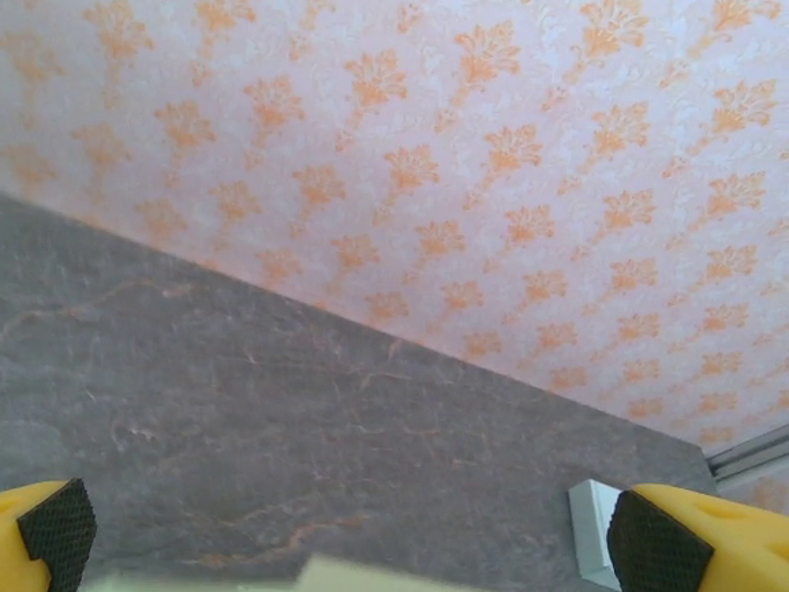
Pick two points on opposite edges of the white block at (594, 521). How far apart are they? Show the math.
Real span ≈ 10.9 cm
Opposite edges: (594, 480), (594, 581)
Span in the image = 581 - 480 = 101 px
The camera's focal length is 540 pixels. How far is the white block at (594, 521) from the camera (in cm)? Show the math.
Distance = focal length · real span / span in the image = 540 · 10.9 / 101 = 58.3 cm
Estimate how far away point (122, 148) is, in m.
0.54
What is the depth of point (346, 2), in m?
0.42
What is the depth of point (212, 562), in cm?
44.8
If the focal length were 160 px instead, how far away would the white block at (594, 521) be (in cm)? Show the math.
Distance = focal length · real span / span in the image = 160 · 10.9 / 101 = 17.3 cm
